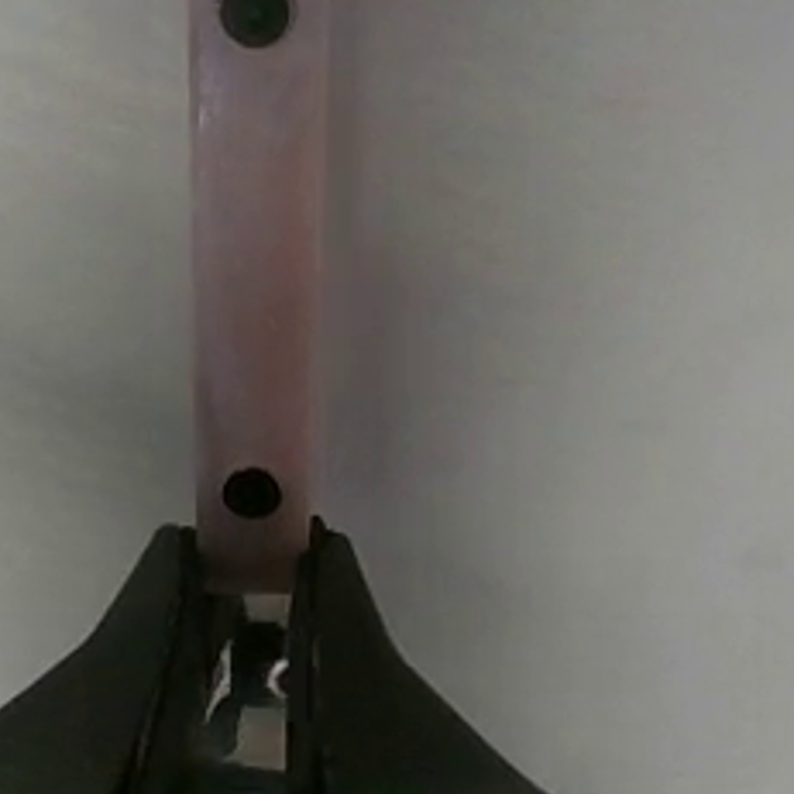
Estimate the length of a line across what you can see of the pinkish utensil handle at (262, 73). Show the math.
Actual span ≈ 1.2 cm
Edge pixels: (190, 73), (328, 73)
Apparent span = 328 - 190 = 138 px
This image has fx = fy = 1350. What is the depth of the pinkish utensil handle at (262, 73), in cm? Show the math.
Depth = focal length · actual span / apparent span = 1350 · 1.2 / 138 = 11.7 cm
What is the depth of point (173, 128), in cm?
13.3
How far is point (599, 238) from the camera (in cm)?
13.7
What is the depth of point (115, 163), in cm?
13.5
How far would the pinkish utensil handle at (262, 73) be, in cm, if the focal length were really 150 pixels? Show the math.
Depth = focal length · actual span / apparent span = 150 · 1.2 / 138 = 1.3 cm
